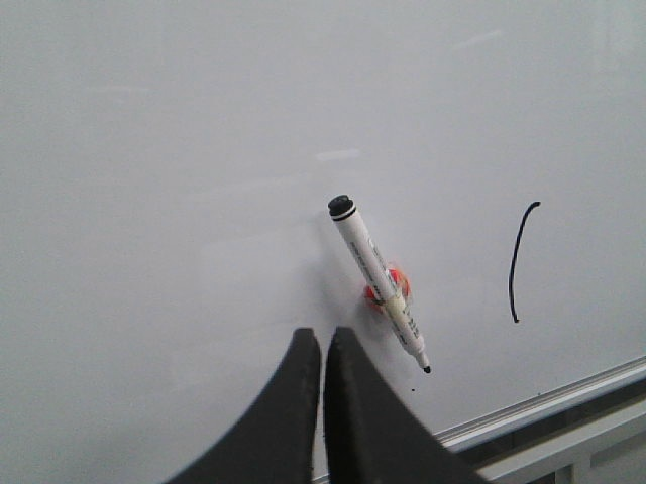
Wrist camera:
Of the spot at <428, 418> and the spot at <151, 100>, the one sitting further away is the spot at <428, 418>.
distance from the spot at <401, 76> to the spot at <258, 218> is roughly 4.7 in
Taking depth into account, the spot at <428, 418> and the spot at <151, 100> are 11.0 in apart.
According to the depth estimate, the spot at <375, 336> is 12.8 in from the camera.
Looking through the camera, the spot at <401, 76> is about 11.7 in away.
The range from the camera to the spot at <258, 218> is 11.1 in.
